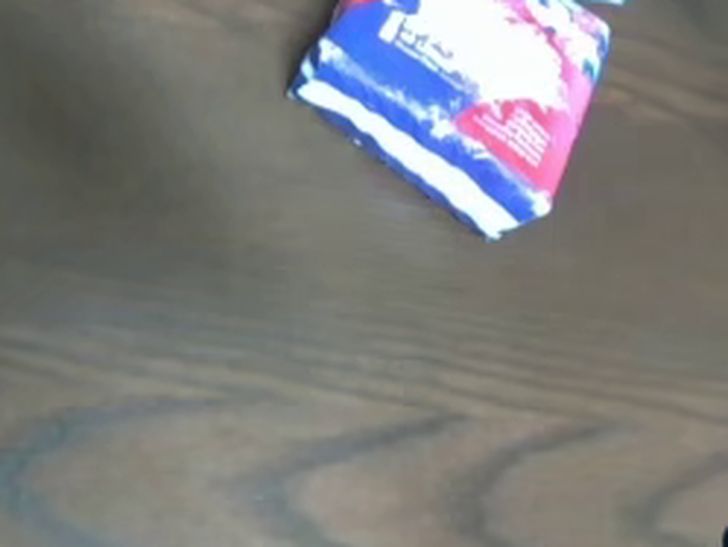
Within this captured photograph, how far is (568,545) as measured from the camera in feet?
1.538

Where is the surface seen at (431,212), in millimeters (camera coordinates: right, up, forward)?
(33, 32, 485)

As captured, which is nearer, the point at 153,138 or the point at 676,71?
the point at 153,138

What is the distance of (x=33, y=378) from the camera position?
378mm

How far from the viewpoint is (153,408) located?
1.305 ft

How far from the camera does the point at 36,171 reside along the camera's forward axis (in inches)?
15.74

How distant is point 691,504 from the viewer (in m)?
0.507

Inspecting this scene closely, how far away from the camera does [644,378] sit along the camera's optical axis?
516 millimetres

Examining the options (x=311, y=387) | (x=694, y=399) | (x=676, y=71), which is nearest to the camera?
(x=311, y=387)

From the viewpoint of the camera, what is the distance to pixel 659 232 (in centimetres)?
54.9

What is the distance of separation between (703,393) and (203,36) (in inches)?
12.67

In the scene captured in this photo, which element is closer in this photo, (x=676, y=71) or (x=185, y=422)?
(x=185, y=422)

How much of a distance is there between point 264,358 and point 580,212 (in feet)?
0.666

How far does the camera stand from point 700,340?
1.771ft

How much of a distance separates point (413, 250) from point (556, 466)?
0.124 metres

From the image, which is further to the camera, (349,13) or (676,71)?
(676,71)

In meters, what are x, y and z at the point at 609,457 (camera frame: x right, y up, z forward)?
(0.119, -0.089, 0.492)

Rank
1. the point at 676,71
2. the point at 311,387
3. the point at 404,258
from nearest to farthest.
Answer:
the point at 311,387 < the point at 404,258 < the point at 676,71

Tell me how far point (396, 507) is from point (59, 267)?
181mm

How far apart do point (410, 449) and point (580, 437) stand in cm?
9.5

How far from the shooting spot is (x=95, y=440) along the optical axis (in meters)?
0.383

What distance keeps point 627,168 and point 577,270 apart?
0.253ft

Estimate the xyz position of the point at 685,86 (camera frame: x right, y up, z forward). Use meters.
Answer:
(0.194, 0.115, 0.591)
